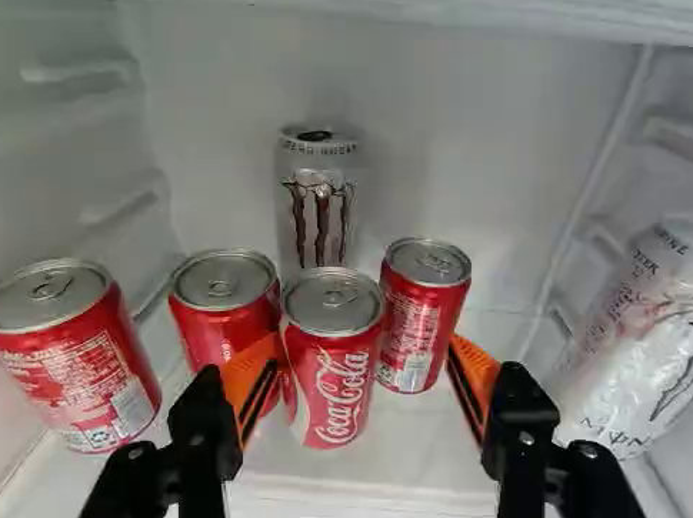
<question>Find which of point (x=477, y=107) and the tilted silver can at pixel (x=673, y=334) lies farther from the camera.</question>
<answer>Point (x=477, y=107)</answer>
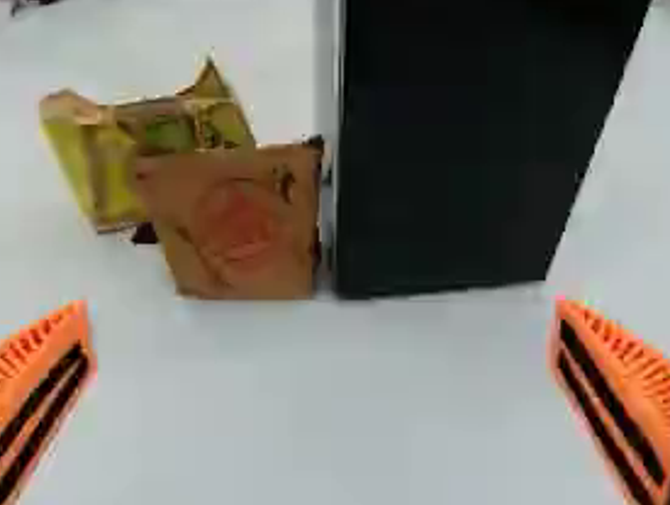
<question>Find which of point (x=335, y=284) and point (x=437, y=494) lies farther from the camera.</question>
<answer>Point (x=335, y=284)</answer>
